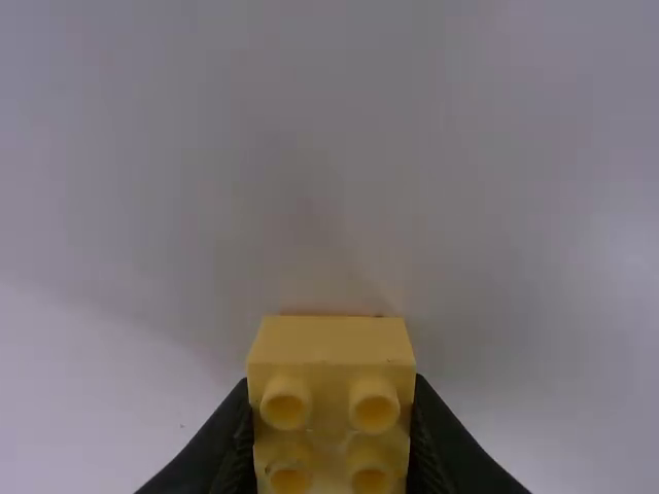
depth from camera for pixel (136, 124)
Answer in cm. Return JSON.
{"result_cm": 7.6}
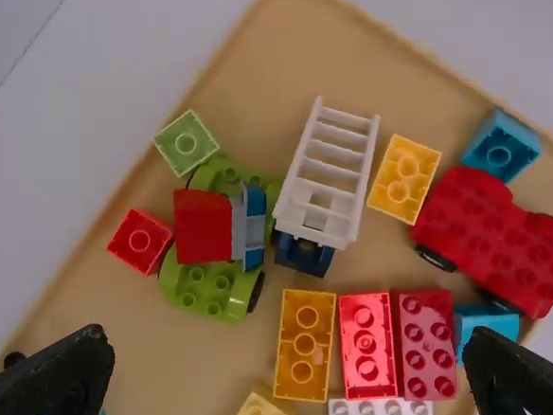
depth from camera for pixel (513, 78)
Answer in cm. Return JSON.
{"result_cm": 24.5}
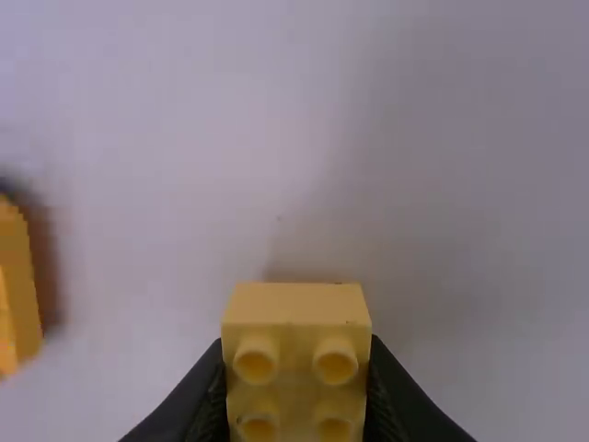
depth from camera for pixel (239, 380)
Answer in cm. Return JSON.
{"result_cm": 7.8}
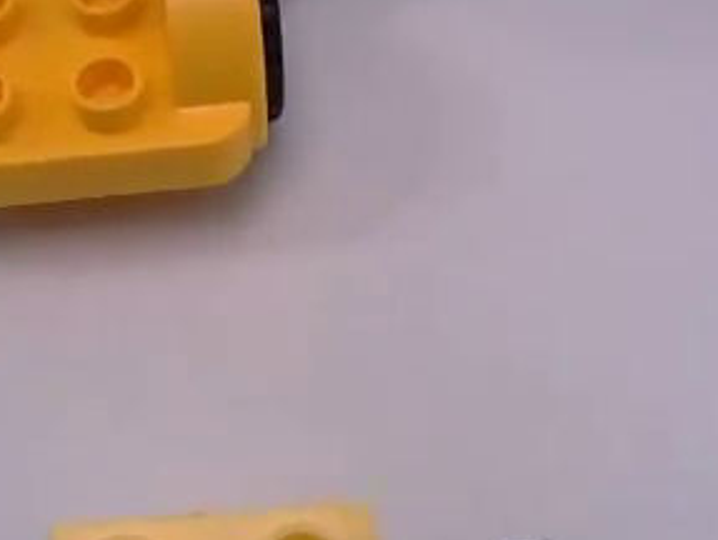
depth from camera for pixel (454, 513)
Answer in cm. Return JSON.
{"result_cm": 11.9}
